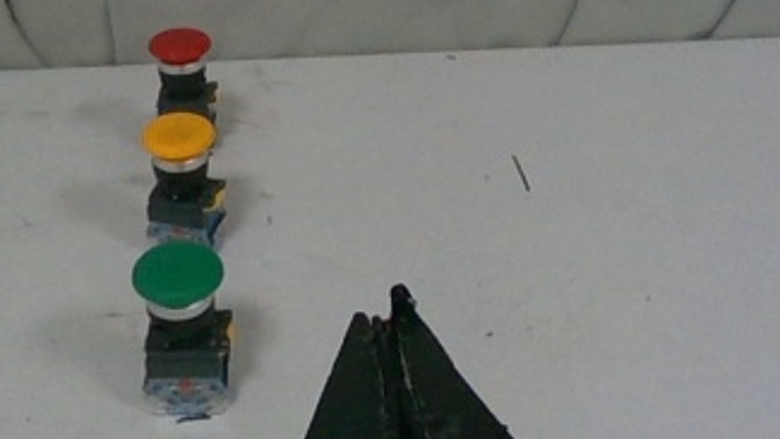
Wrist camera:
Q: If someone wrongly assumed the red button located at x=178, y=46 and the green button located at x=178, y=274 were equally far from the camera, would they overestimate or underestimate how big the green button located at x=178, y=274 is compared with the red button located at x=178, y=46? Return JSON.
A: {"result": "overestimate"}
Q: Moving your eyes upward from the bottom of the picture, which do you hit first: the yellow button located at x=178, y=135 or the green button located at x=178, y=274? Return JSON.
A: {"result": "the green button"}
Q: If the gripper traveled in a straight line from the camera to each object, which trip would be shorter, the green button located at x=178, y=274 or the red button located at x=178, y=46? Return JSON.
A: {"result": "the green button"}
